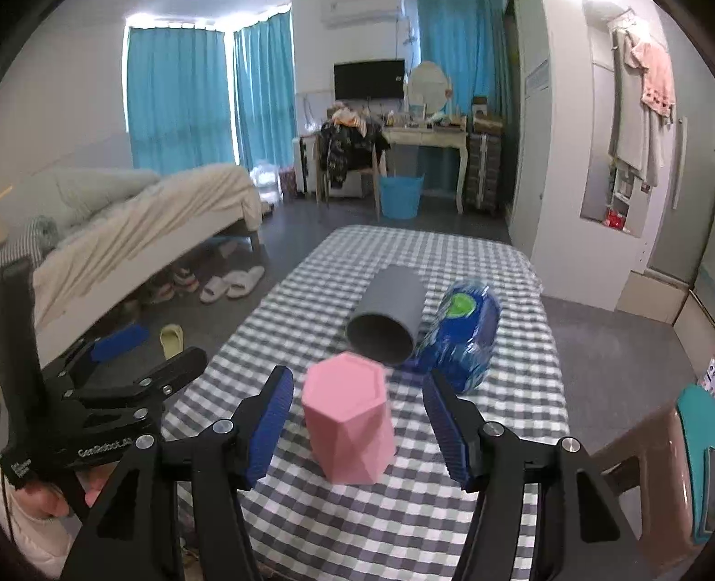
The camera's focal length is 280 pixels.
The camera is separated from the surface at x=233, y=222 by 1.57 m.
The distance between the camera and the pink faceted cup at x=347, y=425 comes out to 0.14 m.
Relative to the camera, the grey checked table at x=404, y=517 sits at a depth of 0.16 m.
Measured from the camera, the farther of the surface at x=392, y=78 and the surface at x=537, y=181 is the surface at x=392, y=78.
